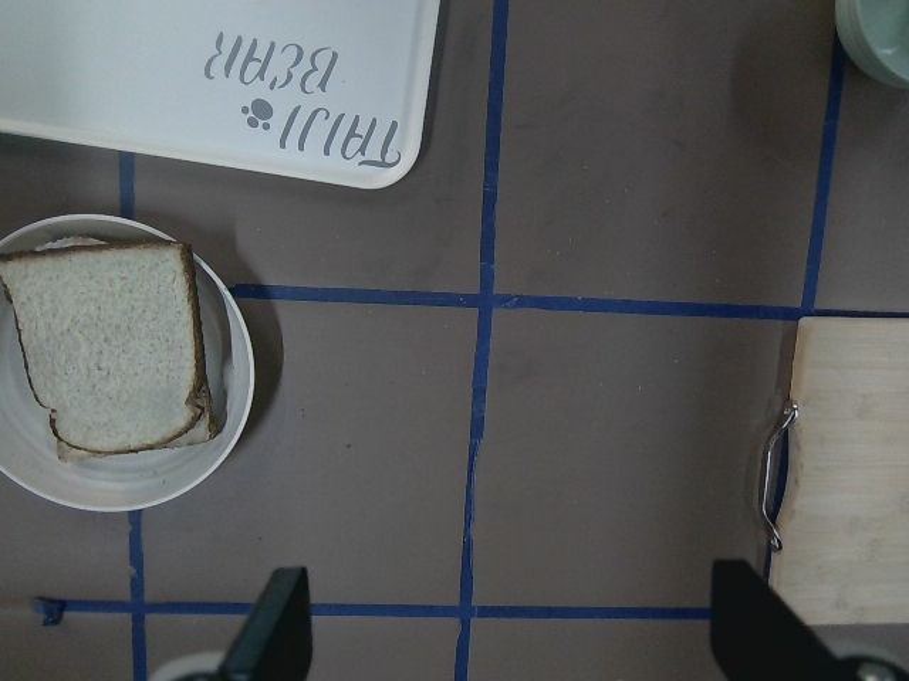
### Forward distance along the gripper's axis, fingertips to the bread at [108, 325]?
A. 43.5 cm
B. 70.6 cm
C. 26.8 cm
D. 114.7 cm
C. 26.8 cm

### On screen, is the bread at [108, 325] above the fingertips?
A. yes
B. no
A. yes

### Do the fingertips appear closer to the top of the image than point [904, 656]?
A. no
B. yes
B. yes

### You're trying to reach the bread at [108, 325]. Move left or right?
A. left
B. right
A. left

